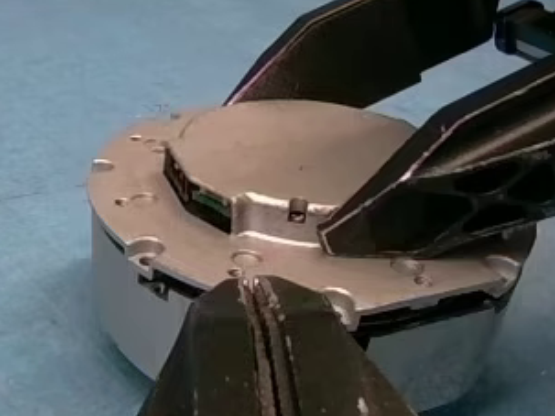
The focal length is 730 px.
> How far does the camera sit from the motor housing at (151, 312)? A rough figure will do. Write numbers in words.
Thirteen centimetres.
> What is the distance between the camera and point (272, 248)? A rough figure will do. Write numbers in words.
Thirteen centimetres.
> Am I right that point (510, 37) is closer to the camera than point (424, 211), or not? (yes/no)
No.
